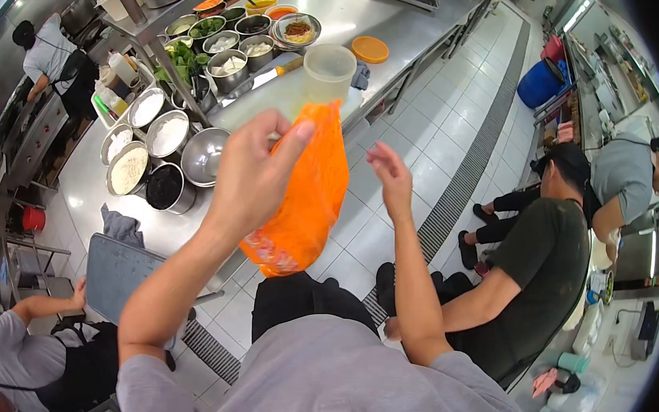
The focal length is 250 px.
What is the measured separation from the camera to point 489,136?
186.7 centimetres

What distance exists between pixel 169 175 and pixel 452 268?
1.685 meters

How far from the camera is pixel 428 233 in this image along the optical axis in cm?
160.3

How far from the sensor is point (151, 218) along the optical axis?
64.1 centimetres

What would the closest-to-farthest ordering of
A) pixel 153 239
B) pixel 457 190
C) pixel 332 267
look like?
pixel 153 239, pixel 332 267, pixel 457 190

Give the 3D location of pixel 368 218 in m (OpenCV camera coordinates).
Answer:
(0.252, 0.080, 1.586)

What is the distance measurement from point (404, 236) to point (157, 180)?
0.596 meters

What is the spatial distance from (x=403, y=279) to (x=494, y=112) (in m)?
2.416

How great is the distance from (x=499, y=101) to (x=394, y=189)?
252.1 cm

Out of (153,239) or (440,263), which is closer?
(153,239)

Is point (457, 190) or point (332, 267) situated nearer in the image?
point (332, 267)

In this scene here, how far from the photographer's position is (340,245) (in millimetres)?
1502

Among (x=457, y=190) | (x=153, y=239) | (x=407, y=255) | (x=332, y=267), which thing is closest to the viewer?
(x=407, y=255)

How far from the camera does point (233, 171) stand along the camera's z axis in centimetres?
19.0

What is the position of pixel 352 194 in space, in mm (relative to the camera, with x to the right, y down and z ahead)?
(142, -68, 1496)

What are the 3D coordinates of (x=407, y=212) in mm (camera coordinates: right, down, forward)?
(148, 12, 453)

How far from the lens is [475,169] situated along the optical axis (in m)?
1.764

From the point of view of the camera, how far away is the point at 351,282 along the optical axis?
1480 mm

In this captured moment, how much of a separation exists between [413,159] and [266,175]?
1718 mm

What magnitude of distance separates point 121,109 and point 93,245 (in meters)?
0.490

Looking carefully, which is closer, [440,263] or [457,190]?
[440,263]

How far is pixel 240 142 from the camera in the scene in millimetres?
191

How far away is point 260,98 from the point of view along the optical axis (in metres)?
0.730
